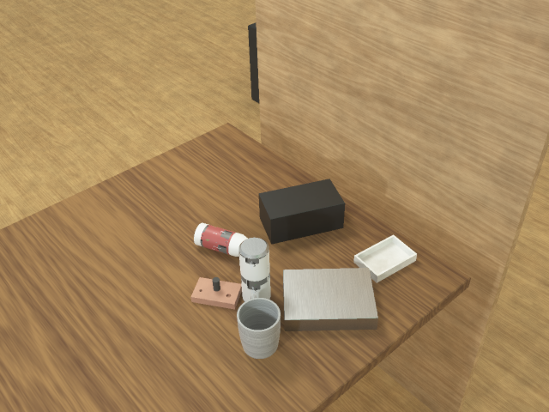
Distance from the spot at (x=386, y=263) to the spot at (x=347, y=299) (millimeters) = 148
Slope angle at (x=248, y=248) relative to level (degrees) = 0
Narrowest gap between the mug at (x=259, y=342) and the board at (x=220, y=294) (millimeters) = 41
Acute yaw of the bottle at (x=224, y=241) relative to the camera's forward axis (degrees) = 66
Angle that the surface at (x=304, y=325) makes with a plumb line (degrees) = 0
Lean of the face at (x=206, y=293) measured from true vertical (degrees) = 88
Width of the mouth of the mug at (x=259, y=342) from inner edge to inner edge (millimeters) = 66
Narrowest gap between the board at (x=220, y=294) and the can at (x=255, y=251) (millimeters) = 5
